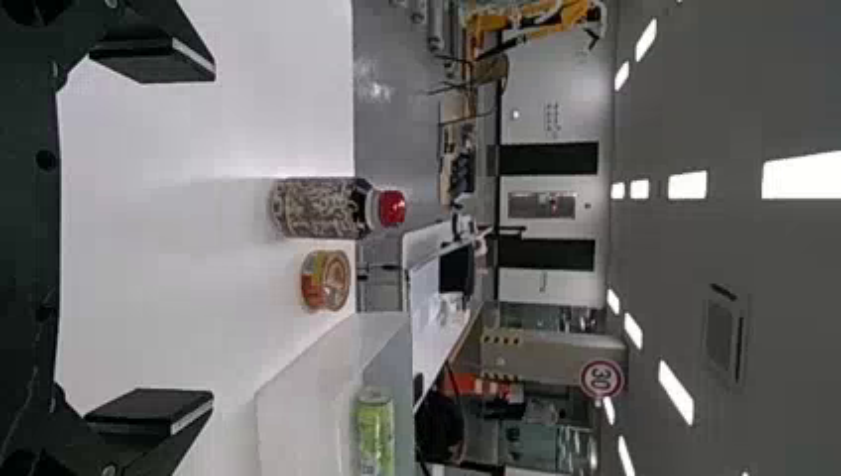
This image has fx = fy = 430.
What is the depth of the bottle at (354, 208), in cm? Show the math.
True size: about 13.8 cm
Edge pixels: (270, 208), (405, 208)
Size in the image = 405 - 270 = 135 px
Depth = focal length * true size / size in the image = 430 * 13.8 / 135 = 44.0 cm
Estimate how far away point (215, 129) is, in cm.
36.3
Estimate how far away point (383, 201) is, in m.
0.419
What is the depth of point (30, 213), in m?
0.079
